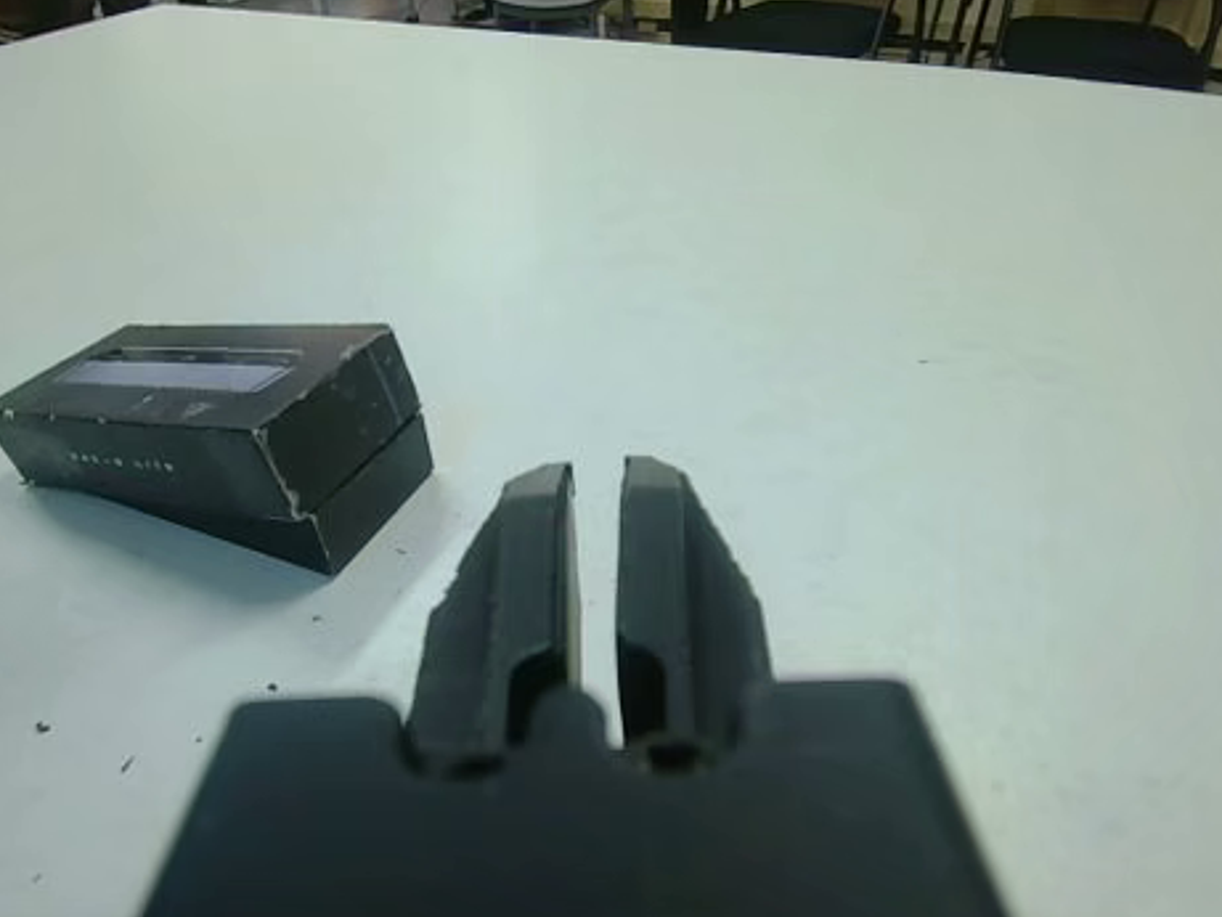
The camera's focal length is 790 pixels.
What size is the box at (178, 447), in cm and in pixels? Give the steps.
Actual size ≈ 12.1 cm
Endpoints: (1, 447), (428, 447)
Size in the image = 428 − 1 = 427 px
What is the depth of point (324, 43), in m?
0.655
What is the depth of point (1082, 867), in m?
0.134
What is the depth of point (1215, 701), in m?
0.157
